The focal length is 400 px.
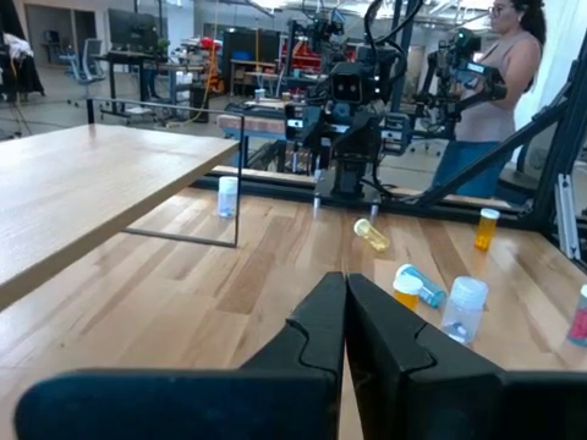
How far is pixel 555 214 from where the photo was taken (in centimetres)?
68.3

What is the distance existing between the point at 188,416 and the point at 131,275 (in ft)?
1.53

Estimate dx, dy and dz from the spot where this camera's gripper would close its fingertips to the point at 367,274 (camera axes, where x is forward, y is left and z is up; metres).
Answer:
(0.402, -0.081, -0.051)

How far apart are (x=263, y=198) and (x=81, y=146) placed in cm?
38.6

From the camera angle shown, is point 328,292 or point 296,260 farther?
point 296,260

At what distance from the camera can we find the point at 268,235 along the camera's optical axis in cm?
60.0

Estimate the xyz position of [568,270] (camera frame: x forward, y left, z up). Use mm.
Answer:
(565, -410, -76)

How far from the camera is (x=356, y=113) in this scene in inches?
23.99

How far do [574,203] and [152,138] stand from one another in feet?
2.23

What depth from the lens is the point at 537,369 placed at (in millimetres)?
359

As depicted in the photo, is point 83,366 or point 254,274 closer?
point 83,366

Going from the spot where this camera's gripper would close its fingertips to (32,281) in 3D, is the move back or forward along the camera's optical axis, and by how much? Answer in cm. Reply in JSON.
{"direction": "forward", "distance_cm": 7.9}

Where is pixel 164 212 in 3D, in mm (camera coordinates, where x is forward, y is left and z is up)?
(657, 209, 13)

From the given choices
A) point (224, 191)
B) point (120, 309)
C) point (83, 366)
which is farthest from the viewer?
point (224, 191)

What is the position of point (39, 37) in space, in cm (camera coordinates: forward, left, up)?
(395.6, 245.7, 177.4)

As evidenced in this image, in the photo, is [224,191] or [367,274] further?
[224,191]

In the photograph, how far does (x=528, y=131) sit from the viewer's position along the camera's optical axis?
65.1 cm

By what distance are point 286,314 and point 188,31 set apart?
12.534 feet

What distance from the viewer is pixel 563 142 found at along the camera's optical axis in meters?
0.65

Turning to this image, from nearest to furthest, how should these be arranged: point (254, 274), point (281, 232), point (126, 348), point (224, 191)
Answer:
point (126, 348) < point (254, 274) < point (281, 232) < point (224, 191)

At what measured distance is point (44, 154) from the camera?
36.7 centimetres

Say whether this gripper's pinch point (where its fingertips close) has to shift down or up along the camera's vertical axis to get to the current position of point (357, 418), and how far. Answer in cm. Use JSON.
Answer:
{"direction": "down", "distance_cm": 13.2}

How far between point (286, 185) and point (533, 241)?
18.42 inches

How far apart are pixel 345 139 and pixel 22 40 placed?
423.2cm

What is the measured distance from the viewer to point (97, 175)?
326 millimetres

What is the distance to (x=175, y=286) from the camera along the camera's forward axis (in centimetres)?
45.0

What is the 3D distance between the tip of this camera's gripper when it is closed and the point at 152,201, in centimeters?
22.0
